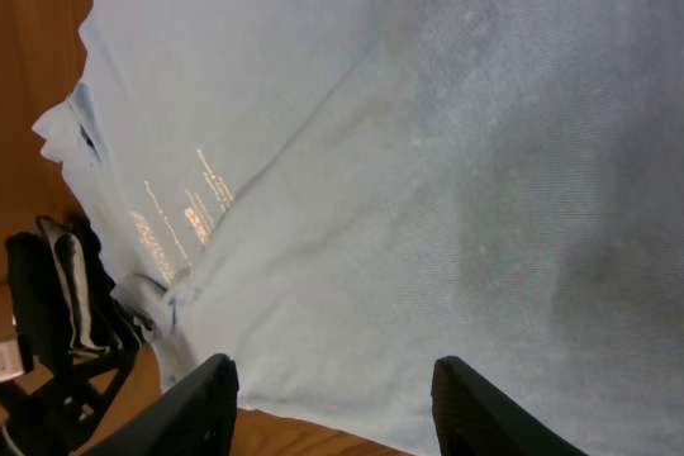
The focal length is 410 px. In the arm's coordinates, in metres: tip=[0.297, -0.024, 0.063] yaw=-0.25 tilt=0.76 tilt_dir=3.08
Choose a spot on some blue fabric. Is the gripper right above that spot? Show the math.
Blue fabric: at (464, 189)
Going straight down, the gripper lands at: (482, 244)
Error right in the image ≈ -0.010 m
Error up in the image ≈ 0.017 m
Image right, in the arm's axes = (cos(yaw), sin(yaw)) = (cos(-0.25), sin(-0.25)) = (0.969, -0.247)
Image up, in the arm's axes = (-sin(yaw), cos(yaw)) = (0.247, 0.969)
Move = error right × image right + error up × image up = -0.010 × (0.969, -0.247) + 0.017 × (0.247, 0.969) = (-0.005, 0.019) m
New position = tip + move = (0.297, -0.024) + (-0.005, 0.019) = (0.292, -0.005) m
Length of the move = √((-0.005)² + 0.019²) = 0.01965 m
Lined up (within 0.02 m)? 0.01965 < 0.02, so yes
